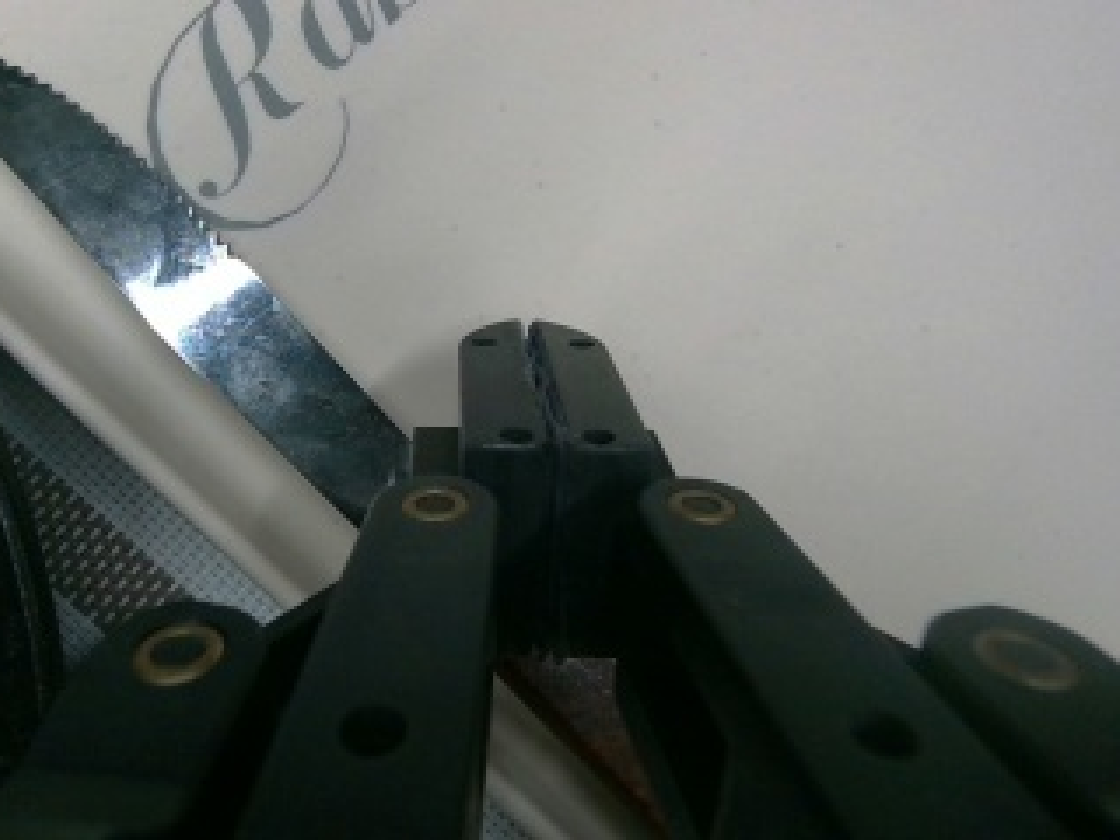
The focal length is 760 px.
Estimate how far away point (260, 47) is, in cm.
11.2
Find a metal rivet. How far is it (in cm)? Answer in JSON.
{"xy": [159, 673], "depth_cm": 5.8}
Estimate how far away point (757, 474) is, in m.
0.113
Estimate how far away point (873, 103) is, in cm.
12.3
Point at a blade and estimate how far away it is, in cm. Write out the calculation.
Location: (211, 309)
Opposite edges: (119, 287), (193, 217)
Apparent size = sqrt((193 - 119)**2 + (287 - 217)**2) = 102 px
Physical size ~ 1.4 cm
Depth = focal length * physical size / apparent size = 760 * 1.4 / 102 = 10.4 cm
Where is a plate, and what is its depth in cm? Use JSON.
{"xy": [862, 204], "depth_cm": 12.0}
